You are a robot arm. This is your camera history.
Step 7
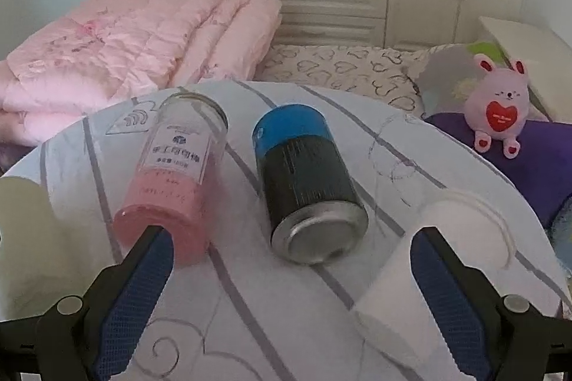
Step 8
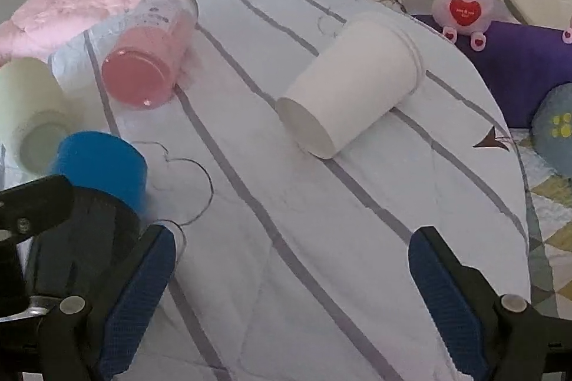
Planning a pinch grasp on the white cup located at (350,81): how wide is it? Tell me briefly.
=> About 5.8 cm across.
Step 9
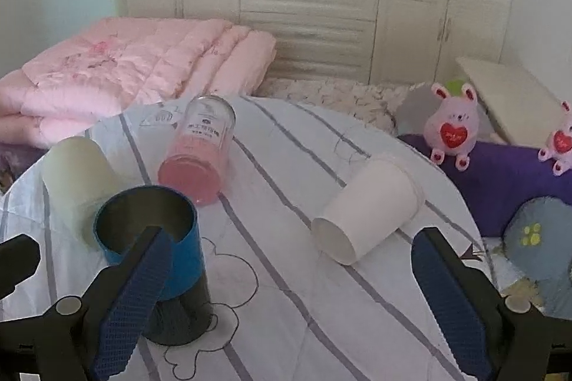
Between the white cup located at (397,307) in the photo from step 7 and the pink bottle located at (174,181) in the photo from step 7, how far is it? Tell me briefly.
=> 15.2 cm or so.
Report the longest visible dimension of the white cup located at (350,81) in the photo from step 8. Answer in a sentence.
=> I'd say 10.2 cm.
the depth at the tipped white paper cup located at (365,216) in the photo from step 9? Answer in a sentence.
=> It's 29.1 cm away.
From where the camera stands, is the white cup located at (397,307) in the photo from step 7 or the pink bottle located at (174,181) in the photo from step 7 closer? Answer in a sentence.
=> The nearer one is the white cup.
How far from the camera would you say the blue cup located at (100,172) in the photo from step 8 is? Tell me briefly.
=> Estimated at 18.1 cm.
